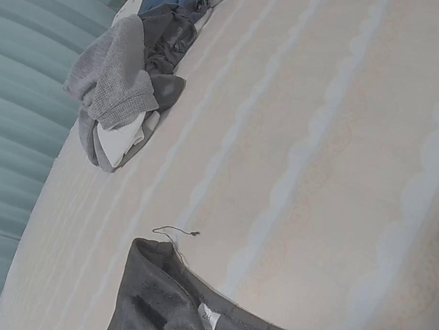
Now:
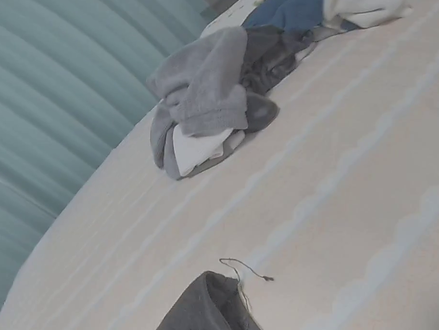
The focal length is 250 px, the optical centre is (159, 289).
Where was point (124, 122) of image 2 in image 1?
[62, 130]
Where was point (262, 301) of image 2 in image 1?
[194, 253]
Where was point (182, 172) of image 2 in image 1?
[113, 163]
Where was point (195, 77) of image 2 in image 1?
[101, 75]
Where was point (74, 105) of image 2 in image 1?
[8, 127]
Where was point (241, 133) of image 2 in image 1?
[156, 113]
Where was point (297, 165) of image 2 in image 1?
[204, 127]
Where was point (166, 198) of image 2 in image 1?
[107, 191]
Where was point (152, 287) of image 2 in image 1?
[110, 272]
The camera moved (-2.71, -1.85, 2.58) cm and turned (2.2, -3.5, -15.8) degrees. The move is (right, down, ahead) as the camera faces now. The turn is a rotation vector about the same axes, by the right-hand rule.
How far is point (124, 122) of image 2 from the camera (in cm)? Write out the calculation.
In image 1: (62, 130)
Lens distortion: too large to triangulate
Estimated depth ≈ 128.0 cm
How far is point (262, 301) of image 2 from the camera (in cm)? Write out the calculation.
In image 1: (194, 253)
Lens distortion: too large to triangulate
Estimated depth ≈ 16.6 cm
